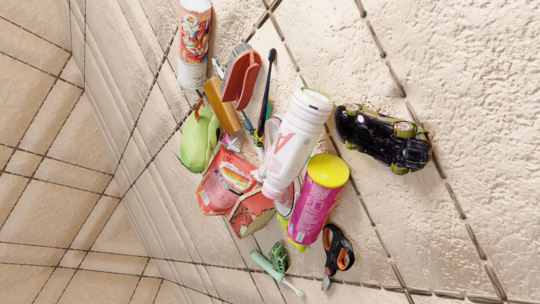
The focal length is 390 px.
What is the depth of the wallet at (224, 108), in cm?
91.1
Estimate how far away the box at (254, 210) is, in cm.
94.9
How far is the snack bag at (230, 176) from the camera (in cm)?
94.6
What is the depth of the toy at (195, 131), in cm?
95.1
